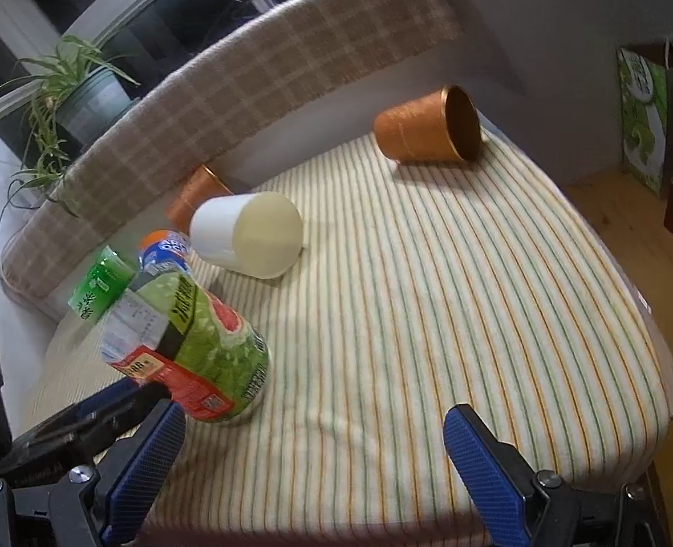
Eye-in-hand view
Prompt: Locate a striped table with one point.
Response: [451, 307]

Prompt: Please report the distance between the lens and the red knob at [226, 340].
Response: I can't tell, because I don't see any red knob.

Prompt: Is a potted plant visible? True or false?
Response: True.

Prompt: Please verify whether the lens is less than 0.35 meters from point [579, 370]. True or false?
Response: True.

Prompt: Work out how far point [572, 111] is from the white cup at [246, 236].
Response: Roughly 0.549 meters.

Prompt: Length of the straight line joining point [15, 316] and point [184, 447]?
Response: Roughly 0.671 meters.

